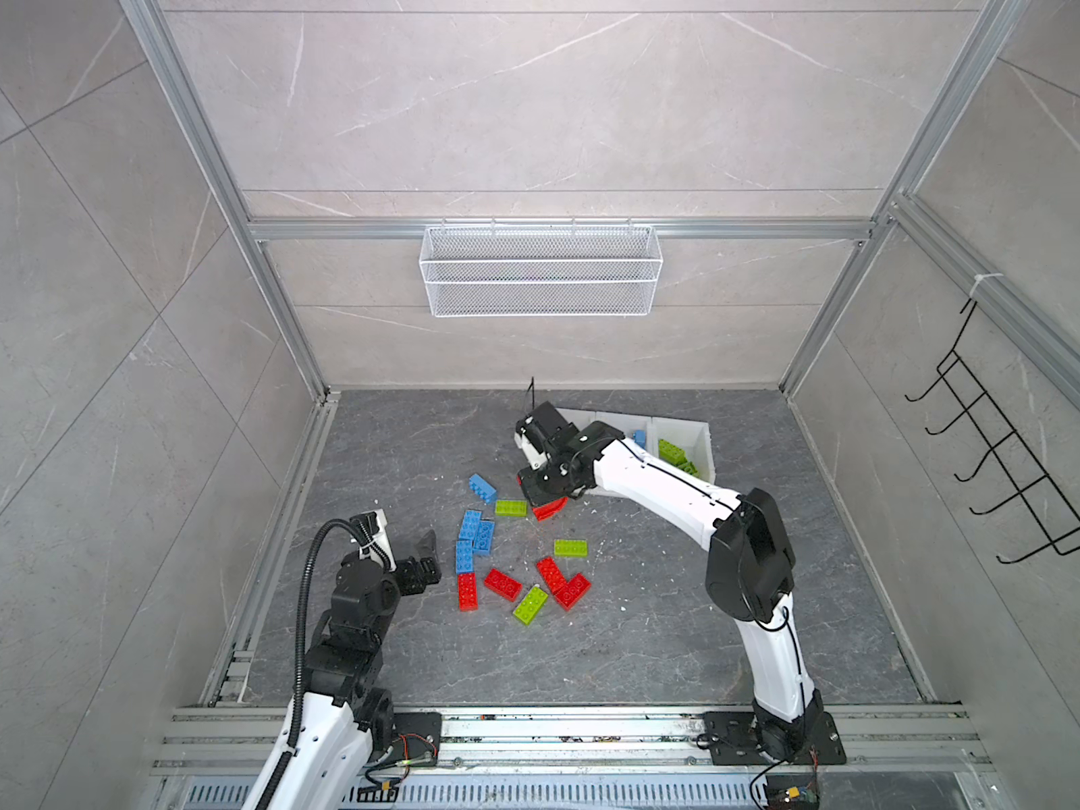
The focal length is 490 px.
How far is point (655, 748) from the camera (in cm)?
74.8
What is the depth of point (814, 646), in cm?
84.4
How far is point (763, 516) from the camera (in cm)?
53.6
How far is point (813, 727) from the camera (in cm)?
65.6
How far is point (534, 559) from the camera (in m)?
0.941
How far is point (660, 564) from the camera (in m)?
0.939
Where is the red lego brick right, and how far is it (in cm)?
(572, 590), 88.7 cm
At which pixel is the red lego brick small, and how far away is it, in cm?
(505, 586), 89.1 cm
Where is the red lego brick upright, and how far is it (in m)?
(468, 585), 0.894 m
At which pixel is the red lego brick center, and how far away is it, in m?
(548, 568), 0.911 m
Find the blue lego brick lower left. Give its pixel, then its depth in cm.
(465, 547), 93.9 cm
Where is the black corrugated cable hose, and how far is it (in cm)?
(343, 522), 62.6 cm
